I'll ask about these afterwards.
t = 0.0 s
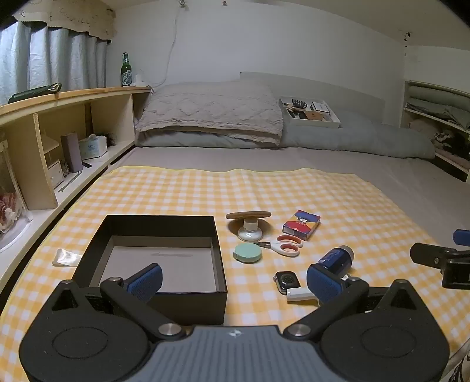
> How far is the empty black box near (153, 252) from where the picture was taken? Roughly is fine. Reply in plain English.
Along the camera's viewing axis, the empty black box near (153, 252) is 38 centimetres out.
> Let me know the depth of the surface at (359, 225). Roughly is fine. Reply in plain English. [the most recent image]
Looking through the camera, the surface at (359, 225) is about 50 centimetres away.
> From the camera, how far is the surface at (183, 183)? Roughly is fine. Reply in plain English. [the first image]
In camera coordinates, the surface at (183, 183) has a depth of 68 centimetres.
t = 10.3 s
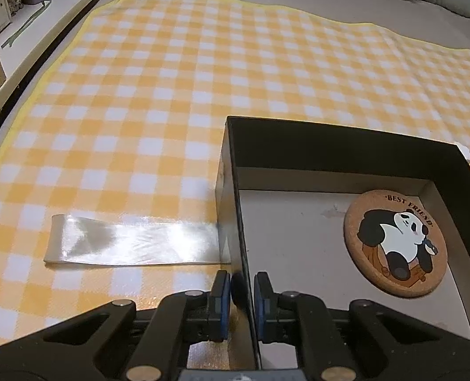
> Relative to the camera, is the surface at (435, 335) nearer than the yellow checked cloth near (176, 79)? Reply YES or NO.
YES
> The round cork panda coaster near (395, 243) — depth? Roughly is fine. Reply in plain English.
The photo places the round cork panda coaster near (395, 243) at a depth of 23 centimetres.
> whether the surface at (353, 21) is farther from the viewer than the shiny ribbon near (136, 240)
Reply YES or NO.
YES
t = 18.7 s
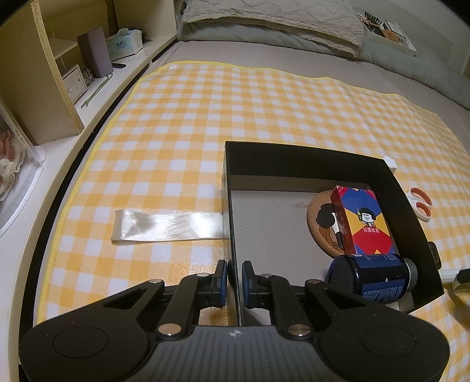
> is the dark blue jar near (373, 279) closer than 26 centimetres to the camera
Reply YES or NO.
YES
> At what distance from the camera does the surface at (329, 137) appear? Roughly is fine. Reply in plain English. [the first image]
The distance from the camera to the surface at (329, 137) is 111 centimetres.
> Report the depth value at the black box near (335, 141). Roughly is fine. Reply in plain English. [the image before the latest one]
From where the picture was taken, the black box near (335, 141) is about 23 centimetres away.
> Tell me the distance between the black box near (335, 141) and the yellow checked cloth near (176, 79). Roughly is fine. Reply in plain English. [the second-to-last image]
The direct distance between the black box near (335, 141) and the yellow checked cloth near (176, 79) works out to 19 centimetres.
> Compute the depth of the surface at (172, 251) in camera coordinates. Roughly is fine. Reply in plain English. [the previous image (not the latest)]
The surface at (172, 251) sits 21 centimetres from the camera.
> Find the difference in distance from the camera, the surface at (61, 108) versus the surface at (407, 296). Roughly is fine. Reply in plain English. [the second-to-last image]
From the camera, the surface at (61, 108) is more distant than the surface at (407, 296) by 7 centimetres.
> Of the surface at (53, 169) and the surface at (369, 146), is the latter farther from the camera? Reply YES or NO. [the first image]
YES
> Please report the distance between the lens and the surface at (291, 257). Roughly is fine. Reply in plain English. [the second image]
The z-distance from the camera to the surface at (291, 257) is 22 centimetres.
